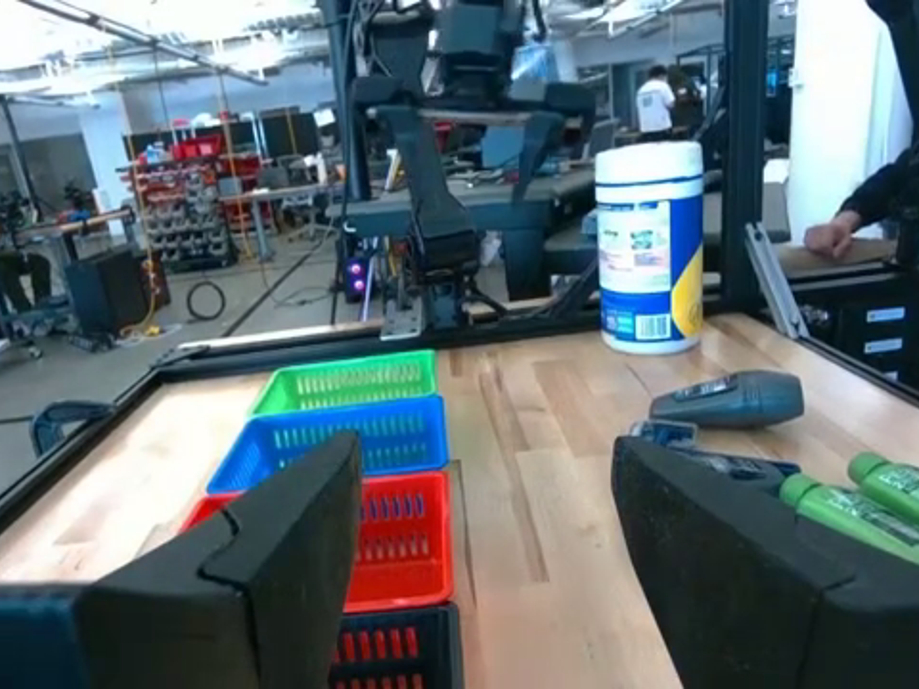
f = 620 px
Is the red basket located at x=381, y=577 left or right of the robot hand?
Left.

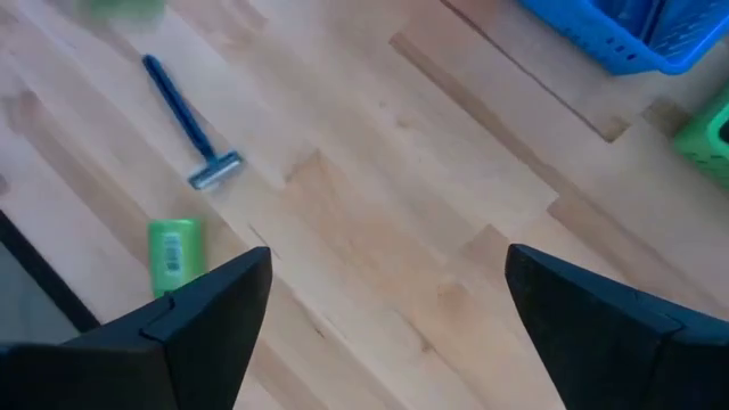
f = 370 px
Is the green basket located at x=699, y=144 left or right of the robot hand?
Right.

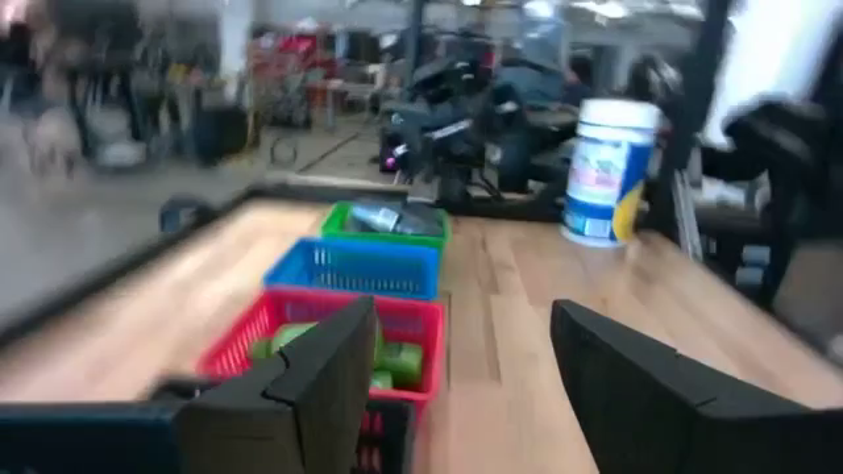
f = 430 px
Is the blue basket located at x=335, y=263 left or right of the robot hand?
Left.

